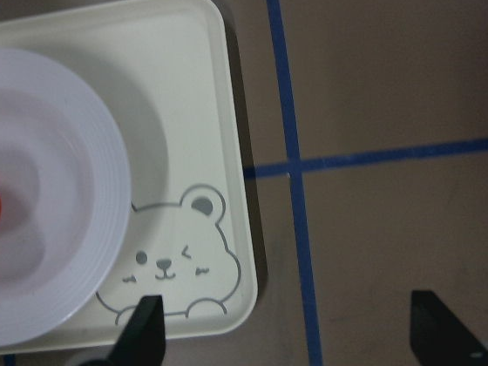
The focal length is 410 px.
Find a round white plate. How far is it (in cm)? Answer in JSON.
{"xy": [50, 147], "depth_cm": 32.8}
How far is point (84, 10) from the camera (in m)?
0.324
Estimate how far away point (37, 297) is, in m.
0.321
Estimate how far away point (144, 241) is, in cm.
31.6
